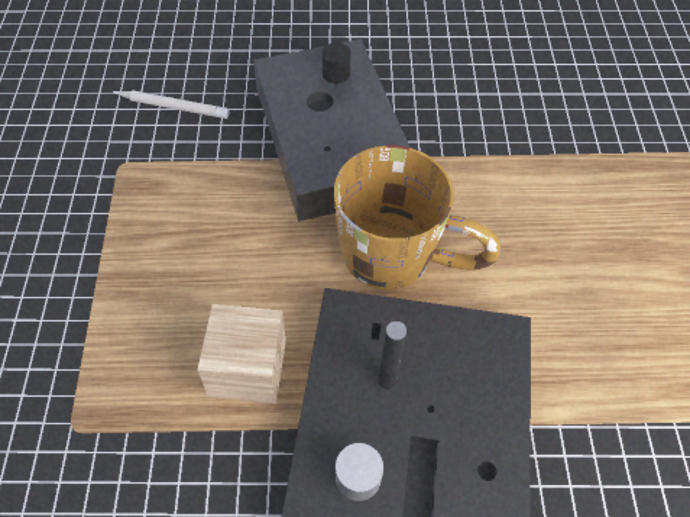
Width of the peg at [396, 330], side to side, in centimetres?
1.0
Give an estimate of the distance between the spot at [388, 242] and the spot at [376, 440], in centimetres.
11.3
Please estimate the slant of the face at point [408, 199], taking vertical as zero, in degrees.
6
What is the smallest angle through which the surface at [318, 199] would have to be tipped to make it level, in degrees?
90
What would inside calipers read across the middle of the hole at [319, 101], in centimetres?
2.1
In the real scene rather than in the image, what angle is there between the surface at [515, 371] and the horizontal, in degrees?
0
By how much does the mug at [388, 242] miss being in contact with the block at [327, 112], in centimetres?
0.8
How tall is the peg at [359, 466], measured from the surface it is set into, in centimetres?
2.0
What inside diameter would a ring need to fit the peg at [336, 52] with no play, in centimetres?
2.2
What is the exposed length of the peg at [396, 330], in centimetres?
6.8
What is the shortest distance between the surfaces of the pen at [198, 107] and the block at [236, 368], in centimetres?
18.9
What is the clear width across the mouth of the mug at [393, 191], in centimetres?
7.0
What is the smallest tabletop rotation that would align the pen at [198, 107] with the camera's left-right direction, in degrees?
14
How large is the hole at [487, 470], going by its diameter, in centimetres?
1.1
